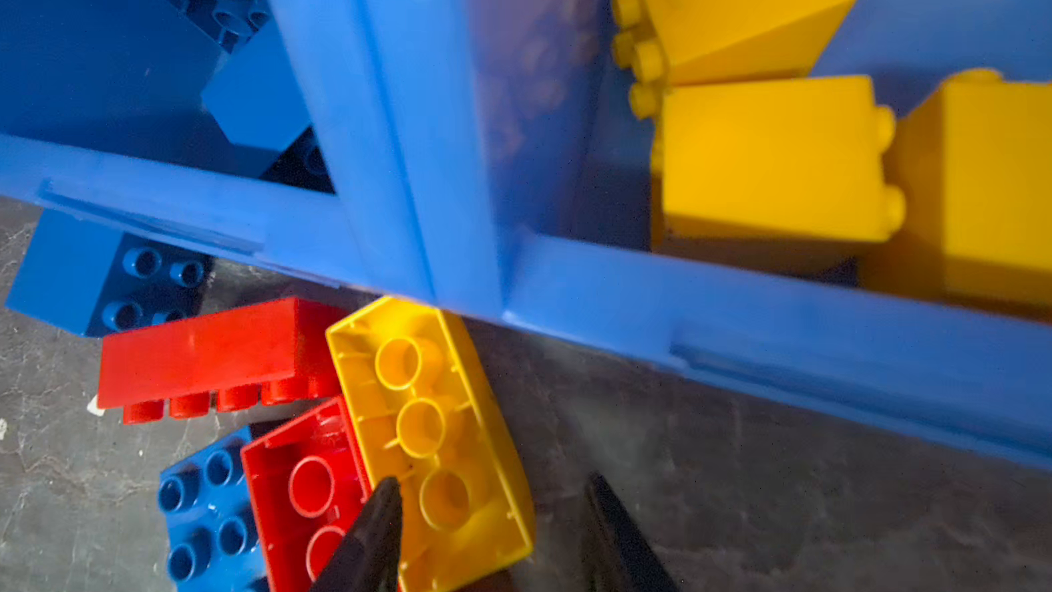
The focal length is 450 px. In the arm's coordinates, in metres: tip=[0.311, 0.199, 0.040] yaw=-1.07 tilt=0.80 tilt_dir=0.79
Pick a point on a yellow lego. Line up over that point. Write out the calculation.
Yellow lego: pixel (431, 431)
Going straight down, the gripper lands at: (495, 502)
Offset right in the picture ≈ -0.017 m
Offset up in the picture ≈ 0.014 m
Picture right, in the arm's axes = (cos(yaw), sin(yaw)) = (cos(-1.07), sin(-1.07)) = (0.480, -0.877)
Picture up, in the arm's axes = (-sin(yaw), cos(yaw)) = (0.877, 0.480)
Move = offset right × picture right + offset up × picture up = -0.017 × (0.480, -0.877) + 0.014 × (0.877, 0.480) = (0.004, 0.022) m
New position = tip + move = (0.311, 0.199) + (0.004, 0.022) = (0.315, 0.221) m
Length of the move = √(0.004² + 0.022²) = 0.022 m
Lined up to begin with (within 0.02 m)? 0.022 ≥ 0.02, so no
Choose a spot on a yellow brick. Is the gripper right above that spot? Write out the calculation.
Yellow brick: pixel (779, 198)
Going straight down, the gripper lands at: (495, 502)
Offset right in the picture ≈ 0.060 m
Offset up in the picture ≈ 0.056 m
Picture right, in the arm's axes = (cos(yaw), sin(yaw)) = (cos(-1.07), sin(-1.07)) = (0.480, -0.877)
Picture up, in the arm's axes = (-sin(yaw), cos(yaw)) = (0.877, 0.480)
Move = offset right × picture right + offset up × picture up = 0.060 × (0.480, -0.877) + 0.056 × (0.877, 0.480) = (0.078, -0.026) m
New position = tip + move = (0.311, 0.199) + (0.078, -0.026) = (0.389, 0.173) m
Length of the move = √(0.078² + (-0.026)²) = 0.082 m
Lined up (within 0.02 m)? 0.082 ≥ 0.02, so no
